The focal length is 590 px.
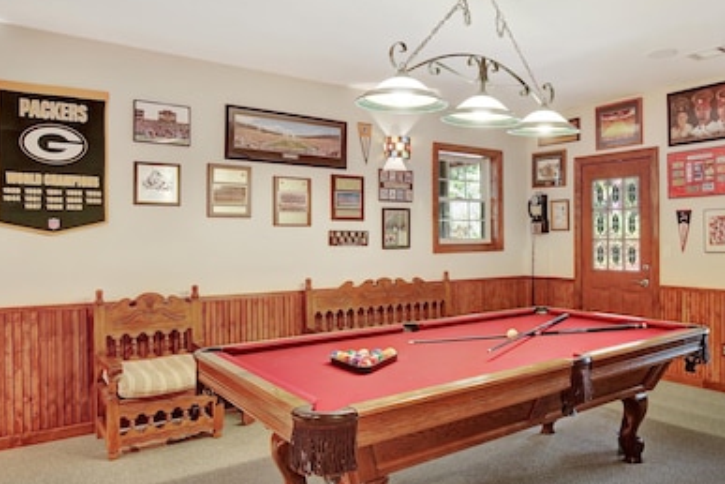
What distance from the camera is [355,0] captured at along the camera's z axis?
353 cm

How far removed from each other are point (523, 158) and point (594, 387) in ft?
13.4

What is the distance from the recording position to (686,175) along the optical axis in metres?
4.96

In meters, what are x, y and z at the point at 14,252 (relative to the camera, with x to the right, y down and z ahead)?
(-2.23, 0.06, 4.26)

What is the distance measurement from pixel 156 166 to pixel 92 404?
1.73 m

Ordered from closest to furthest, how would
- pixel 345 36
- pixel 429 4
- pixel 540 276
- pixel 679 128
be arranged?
1. pixel 429 4
2. pixel 345 36
3. pixel 679 128
4. pixel 540 276

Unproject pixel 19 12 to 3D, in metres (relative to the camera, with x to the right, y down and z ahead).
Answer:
(-2.06, -1.41, 3.99)

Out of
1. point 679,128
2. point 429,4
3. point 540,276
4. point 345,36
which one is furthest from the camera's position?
point 540,276

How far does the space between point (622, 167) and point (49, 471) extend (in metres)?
5.17

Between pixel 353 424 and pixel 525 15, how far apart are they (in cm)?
284

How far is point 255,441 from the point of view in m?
4.10

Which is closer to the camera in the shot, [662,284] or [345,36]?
[345,36]

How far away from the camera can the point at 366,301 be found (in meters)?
5.29

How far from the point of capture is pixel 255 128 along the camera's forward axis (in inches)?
198

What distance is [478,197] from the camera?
645 cm

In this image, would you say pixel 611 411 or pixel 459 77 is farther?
pixel 459 77

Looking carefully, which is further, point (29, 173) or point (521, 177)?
point (521, 177)

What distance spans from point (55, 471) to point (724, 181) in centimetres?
531

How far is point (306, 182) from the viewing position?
17.2 feet

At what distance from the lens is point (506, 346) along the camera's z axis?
3.08 m

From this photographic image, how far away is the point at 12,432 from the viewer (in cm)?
425

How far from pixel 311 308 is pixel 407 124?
202cm

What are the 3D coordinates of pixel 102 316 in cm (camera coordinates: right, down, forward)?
(-171, 50, 430)
